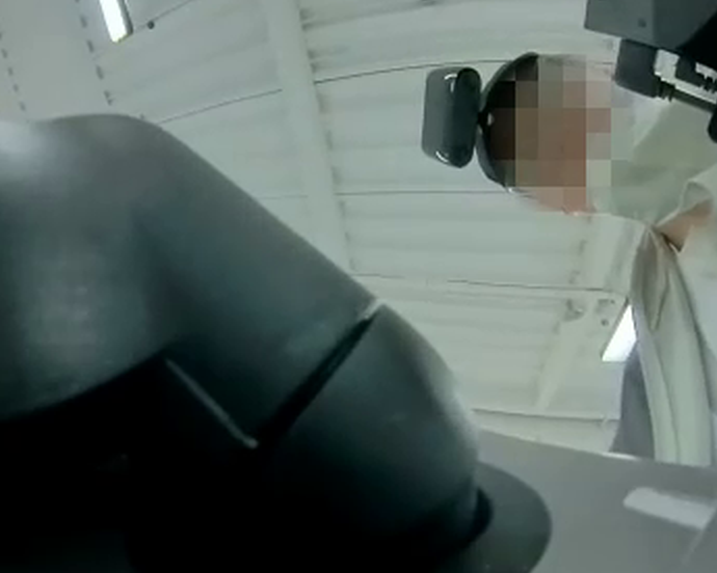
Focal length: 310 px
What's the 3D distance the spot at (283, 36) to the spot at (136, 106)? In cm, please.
Approximately 148 centimeters.

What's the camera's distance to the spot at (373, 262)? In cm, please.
Roughly 227 centimeters.

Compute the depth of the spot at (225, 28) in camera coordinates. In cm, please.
Approximately 138 centimeters.

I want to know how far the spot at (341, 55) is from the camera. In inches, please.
That's 55 inches.

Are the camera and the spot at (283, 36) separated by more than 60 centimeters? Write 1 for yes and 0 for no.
1

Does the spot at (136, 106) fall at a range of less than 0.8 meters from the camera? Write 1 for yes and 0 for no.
0

